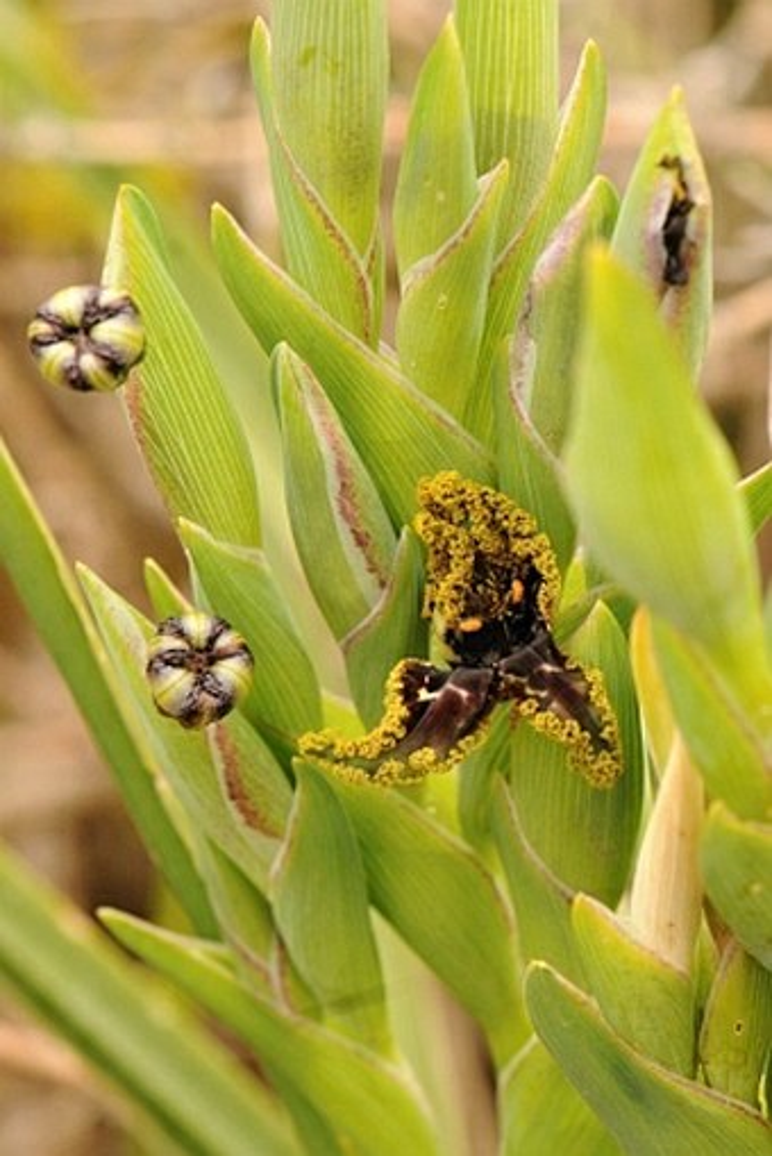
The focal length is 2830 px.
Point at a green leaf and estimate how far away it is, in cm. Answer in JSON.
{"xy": [546, 214], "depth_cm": 29.9}
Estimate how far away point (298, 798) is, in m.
0.31
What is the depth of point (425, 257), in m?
0.30
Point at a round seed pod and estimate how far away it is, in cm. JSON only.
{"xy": [87, 337], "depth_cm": 29.0}
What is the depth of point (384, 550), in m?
0.30
